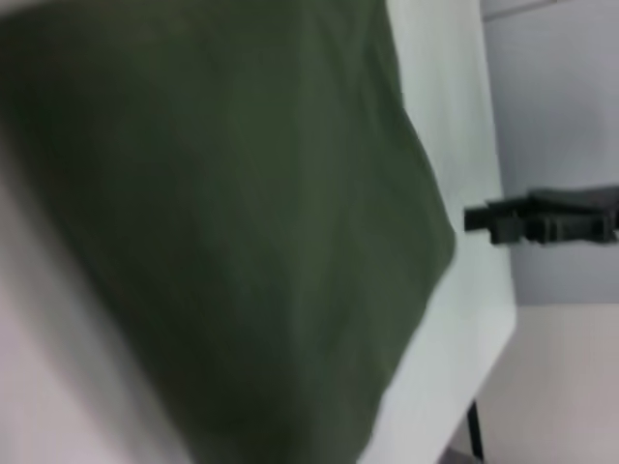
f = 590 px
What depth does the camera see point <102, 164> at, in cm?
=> 16.4 cm
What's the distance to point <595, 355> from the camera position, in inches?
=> 87.3 in
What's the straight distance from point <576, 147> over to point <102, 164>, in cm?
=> 68.6 cm
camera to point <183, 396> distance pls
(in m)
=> 0.199 m
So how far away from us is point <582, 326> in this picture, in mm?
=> 2208 mm
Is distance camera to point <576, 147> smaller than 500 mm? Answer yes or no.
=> no
